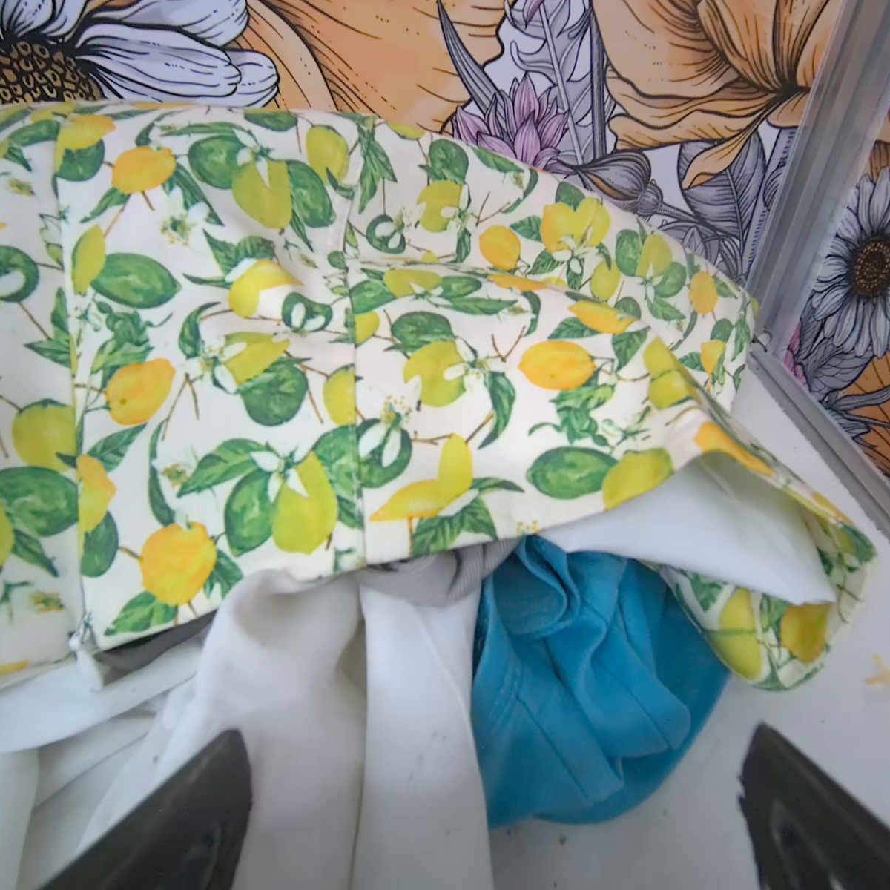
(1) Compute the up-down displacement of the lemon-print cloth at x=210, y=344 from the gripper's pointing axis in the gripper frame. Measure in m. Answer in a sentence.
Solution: In the tool frame, the up-or-down offset from the tool line to the lemon-print cloth at x=210, y=344 is 0.052 m up.
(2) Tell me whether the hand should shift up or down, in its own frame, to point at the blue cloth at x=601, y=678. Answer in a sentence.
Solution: In the end effector's frame, pointing straight at the blue cloth at x=601, y=678 requires the gripper to move down.
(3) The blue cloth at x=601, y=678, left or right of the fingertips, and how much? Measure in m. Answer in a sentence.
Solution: In the left-right direction, the blue cloth at x=601, y=678 is displaced from the claw by 0.035 m to the right.
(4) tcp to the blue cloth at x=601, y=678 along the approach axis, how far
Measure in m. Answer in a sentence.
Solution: Ignoring sideways offset, the blue cloth at x=601, y=678 is ahead of the fingertips along the gripper's axis by 0.052 m.
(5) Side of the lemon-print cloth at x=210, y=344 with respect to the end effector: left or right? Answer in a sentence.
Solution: The lateral correction needed for the lemon-print cloth at x=210, y=344 is to the left.
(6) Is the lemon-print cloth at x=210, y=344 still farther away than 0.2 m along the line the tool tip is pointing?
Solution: No.
